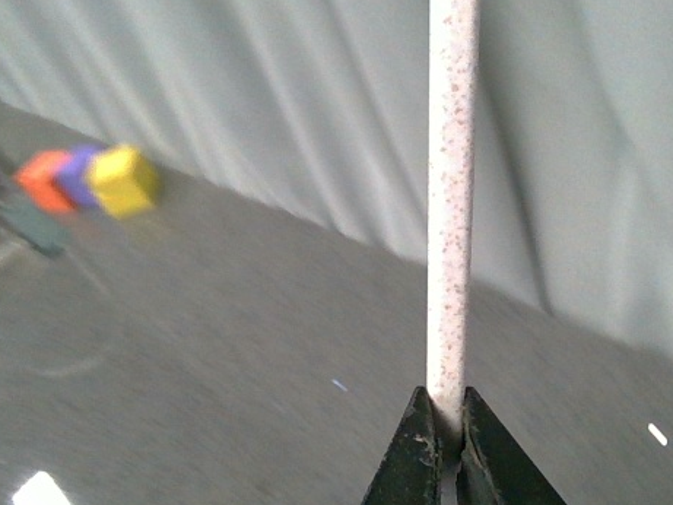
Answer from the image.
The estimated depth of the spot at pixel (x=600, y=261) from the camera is 39.7 centimeters.
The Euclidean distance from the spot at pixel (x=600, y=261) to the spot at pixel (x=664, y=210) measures 10.0 centimeters.
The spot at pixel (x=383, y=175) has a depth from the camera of 50.1 centimeters.
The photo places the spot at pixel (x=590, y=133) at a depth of 33.1 centimeters.
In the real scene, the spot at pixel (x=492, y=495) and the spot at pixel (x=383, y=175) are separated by 44.1 centimeters, point to point.
